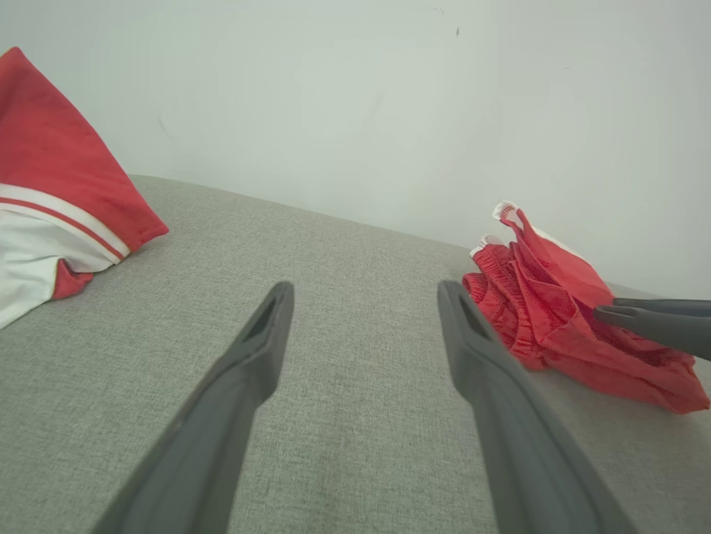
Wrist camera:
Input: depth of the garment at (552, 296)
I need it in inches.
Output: 10.2 inches
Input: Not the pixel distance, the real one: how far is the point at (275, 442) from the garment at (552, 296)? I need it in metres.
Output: 0.215 metres
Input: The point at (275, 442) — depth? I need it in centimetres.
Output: 18.4 centimetres
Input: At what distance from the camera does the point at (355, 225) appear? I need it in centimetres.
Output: 45.5 centimetres
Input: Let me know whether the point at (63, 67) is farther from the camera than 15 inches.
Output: Yep
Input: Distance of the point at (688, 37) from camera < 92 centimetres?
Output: Yep
